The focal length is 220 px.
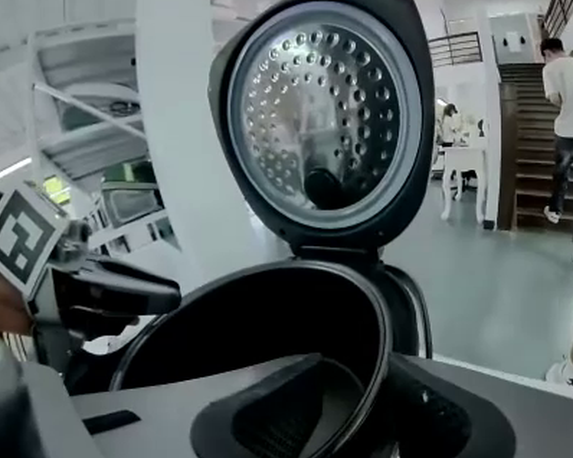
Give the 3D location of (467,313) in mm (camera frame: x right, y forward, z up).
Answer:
(972, 863, -465)

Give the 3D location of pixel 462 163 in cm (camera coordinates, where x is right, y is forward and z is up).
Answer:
(168.2, 164.7, 70.8)

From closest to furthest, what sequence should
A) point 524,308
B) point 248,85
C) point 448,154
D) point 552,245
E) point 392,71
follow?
point 392,71 → point 248,85 → point 524,308 → point 552,245 → point 448,154

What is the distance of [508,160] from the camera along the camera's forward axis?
44.90 inches

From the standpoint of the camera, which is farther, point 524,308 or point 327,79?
point 524,308

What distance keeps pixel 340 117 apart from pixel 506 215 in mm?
2103

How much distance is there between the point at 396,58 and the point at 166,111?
799 mm

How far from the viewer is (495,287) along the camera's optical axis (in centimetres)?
90.0

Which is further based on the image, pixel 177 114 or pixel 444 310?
pixel 444 310

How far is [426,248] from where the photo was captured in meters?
1.590

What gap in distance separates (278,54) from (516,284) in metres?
1.635

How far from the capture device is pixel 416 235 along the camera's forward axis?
6.070 ft

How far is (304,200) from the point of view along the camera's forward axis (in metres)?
0.264

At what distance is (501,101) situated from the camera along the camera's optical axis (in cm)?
104.4

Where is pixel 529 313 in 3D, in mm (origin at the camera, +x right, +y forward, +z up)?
(1267, 636, -444)

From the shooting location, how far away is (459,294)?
999 mm

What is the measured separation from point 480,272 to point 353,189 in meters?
1.534

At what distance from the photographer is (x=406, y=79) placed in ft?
0.429

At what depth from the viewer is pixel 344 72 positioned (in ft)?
0.544

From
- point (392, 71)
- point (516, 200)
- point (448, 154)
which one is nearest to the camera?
point (392, 71)

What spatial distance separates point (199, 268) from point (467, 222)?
2.339m

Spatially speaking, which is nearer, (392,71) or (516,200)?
(392,71)

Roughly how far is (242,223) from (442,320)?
1.126m
